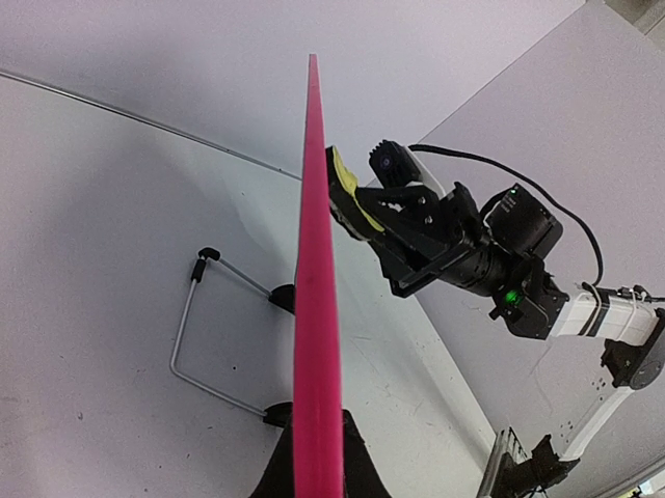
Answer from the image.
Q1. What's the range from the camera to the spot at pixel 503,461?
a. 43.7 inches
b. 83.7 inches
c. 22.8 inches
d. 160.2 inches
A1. c

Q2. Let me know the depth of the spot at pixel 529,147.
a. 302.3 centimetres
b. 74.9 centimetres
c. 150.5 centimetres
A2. b

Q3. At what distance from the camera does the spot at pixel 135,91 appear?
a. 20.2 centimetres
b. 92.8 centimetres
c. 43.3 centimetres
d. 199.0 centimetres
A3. c

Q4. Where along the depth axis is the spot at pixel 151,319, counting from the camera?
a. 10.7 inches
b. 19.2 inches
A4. a

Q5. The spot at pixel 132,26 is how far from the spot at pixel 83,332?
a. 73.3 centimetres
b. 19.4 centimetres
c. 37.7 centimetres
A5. c

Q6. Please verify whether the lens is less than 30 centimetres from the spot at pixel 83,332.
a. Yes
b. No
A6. a

